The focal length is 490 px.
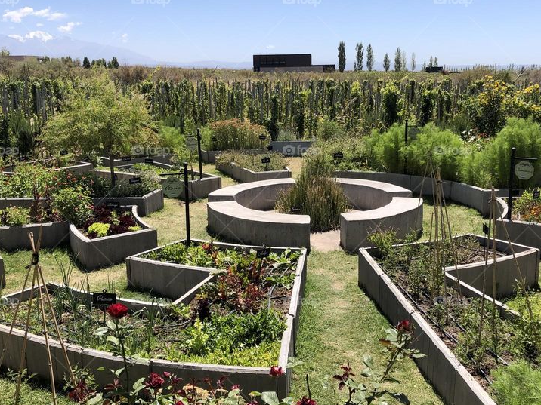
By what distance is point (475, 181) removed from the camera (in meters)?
11.1

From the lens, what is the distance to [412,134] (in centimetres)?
1178

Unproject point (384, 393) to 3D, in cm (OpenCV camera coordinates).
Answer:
(59, 98, 248)

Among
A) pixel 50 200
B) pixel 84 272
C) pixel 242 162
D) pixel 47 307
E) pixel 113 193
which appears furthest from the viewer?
pixel 242 162

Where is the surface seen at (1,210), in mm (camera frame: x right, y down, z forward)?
(-5290, 146, 9800)

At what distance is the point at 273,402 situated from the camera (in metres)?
2.41

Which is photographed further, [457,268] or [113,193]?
[113,193]

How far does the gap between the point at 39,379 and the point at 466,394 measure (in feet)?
13.1

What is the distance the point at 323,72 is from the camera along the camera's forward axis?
177ft

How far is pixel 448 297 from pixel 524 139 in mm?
5565

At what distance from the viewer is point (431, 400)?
14.5 feet

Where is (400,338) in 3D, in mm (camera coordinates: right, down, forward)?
(832, 866, 3089)

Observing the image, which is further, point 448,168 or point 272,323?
point 448,168

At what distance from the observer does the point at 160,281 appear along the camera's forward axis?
6.99 m

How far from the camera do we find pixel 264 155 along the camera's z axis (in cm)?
1482

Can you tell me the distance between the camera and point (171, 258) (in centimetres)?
727

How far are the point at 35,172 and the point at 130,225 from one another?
13.2 feet

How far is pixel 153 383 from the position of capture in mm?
2632

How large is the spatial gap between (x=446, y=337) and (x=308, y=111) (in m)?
19.4

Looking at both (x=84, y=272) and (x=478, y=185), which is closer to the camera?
(x=84, y=272)

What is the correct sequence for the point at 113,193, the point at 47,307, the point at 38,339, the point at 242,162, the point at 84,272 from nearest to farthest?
the point at 38,339, the point at 47,307, the point at 84,272, the point at 113,193, the point at 242,162

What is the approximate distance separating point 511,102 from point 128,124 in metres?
11.7

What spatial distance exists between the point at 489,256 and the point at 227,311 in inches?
153
